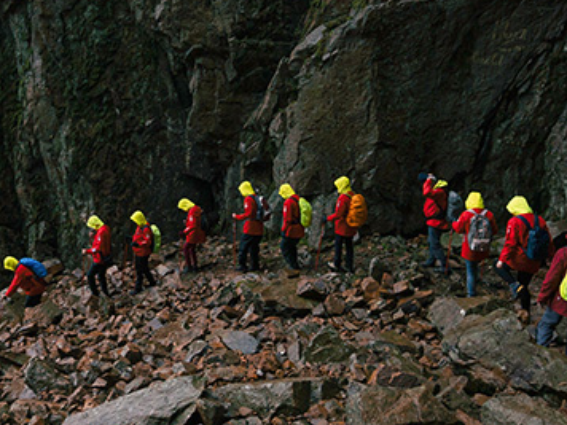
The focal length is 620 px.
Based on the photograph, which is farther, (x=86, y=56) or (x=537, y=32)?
(x=86, y=56)

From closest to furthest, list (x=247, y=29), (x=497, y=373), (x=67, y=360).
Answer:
(x=497, y=373) < (x=67, y=360) < (x=247, y=29)

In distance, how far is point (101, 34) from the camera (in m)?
22.8

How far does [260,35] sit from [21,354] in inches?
520

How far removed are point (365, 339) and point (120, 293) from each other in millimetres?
8451

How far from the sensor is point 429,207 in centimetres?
1535

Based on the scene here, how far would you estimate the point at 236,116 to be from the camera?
2201 cm

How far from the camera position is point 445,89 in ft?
58.5

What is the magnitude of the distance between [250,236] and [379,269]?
3.56 metres

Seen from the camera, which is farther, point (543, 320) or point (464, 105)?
point (464, 105)

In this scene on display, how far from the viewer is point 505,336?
11126 mm

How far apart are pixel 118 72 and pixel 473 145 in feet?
42.9

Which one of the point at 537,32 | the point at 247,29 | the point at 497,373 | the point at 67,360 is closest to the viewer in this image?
the point at 497,373

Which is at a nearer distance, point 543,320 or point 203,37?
point 543,320

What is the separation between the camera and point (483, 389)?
32.8ft

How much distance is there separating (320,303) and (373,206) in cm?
543

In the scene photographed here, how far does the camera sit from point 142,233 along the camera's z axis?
55.0ft

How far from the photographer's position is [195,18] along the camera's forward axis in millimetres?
21382

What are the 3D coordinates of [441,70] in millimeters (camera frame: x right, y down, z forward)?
(4129, -3933, 17704)

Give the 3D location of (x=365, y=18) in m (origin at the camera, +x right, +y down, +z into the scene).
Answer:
(2.17, -5.46, 17.55)

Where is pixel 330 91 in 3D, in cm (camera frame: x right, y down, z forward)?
(125, -358, 1836)

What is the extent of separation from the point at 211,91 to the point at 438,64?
7982 mm

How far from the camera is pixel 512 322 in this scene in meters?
11.4
